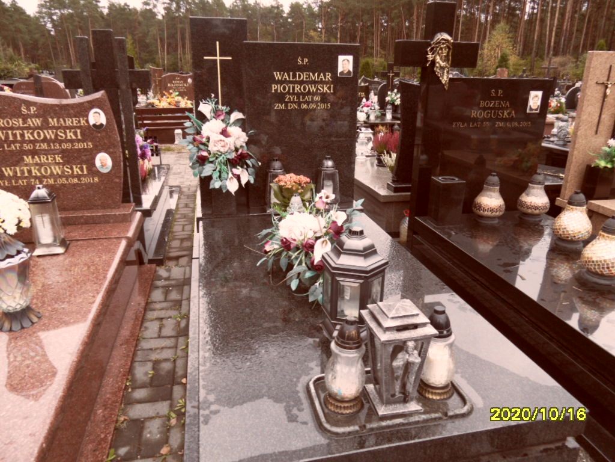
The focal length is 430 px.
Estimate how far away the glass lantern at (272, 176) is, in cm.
281.2
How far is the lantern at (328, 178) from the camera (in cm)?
281.9
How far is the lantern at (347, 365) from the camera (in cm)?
112.1
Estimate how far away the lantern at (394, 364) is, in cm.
113.4
